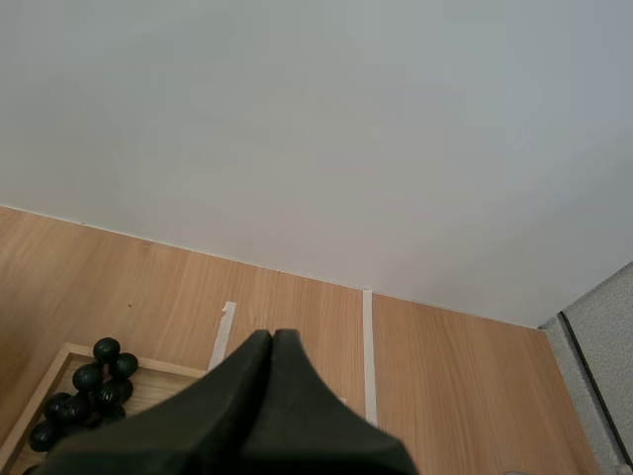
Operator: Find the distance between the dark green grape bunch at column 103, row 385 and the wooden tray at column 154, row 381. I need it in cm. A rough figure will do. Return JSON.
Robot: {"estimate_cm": 5}
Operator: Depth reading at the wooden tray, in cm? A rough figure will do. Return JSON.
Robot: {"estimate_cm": 34}
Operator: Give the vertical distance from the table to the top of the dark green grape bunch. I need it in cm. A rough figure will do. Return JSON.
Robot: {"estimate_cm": 5}
